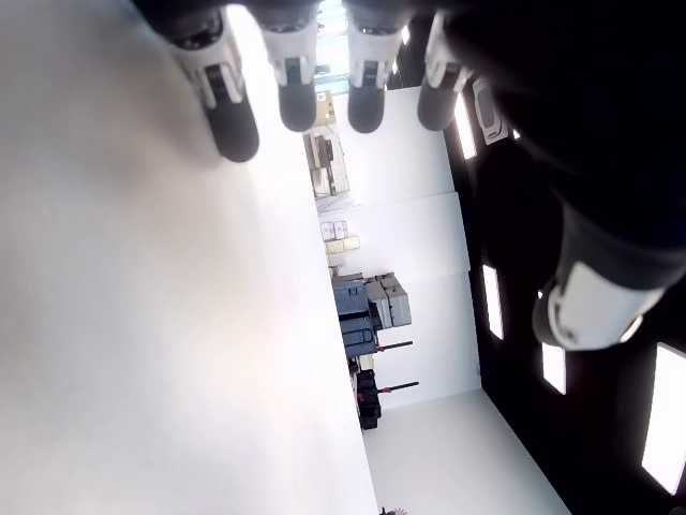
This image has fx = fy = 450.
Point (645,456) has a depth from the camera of 178.7 cm.
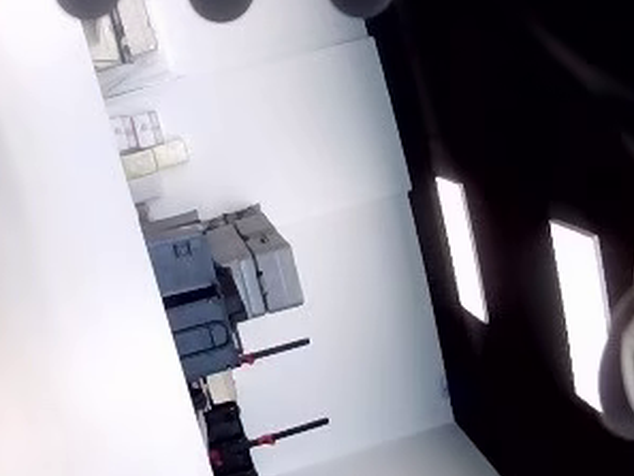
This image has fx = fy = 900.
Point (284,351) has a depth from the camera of 378.8 cm.
